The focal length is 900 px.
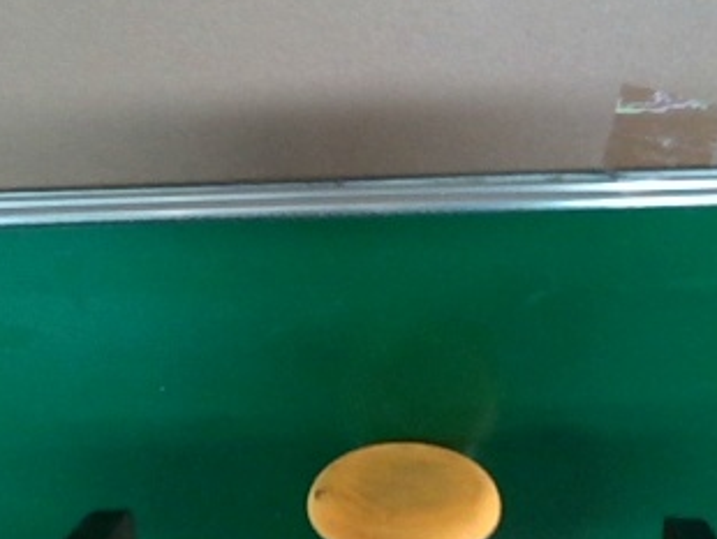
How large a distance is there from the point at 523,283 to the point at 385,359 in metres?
0.03

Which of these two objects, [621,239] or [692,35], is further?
[692,35]

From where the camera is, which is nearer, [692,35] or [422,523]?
[422,523]

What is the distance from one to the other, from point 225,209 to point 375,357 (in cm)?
4.4

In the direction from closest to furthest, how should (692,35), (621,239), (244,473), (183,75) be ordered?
(621,239), (244,473), (692,35), (183,75)

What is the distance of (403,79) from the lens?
241mm

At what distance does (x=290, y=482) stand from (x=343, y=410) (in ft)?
0.07

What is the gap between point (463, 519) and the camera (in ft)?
0.59

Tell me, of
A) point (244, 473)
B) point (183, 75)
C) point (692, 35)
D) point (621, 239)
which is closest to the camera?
point (621, 239)

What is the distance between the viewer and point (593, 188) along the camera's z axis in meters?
0.18

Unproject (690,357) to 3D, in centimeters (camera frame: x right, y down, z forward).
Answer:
(6.9, 1.8, 18.1)

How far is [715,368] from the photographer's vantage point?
18.1 cm

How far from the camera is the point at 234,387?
0.647ft

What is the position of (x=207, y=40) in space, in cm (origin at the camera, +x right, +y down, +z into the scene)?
(-4.1, -6.2, 24.6)

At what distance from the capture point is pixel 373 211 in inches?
7.12

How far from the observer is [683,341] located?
0.18 m

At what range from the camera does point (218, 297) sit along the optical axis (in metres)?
0.19

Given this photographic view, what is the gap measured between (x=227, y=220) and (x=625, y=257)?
8.1 centimetres

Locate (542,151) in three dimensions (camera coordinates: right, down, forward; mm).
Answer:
(51, -33, 242)

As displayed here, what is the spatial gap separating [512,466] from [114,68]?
151 millimetres

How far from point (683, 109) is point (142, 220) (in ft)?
0.47

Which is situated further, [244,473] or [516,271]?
[244,473]

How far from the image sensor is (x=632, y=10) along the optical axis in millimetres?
227
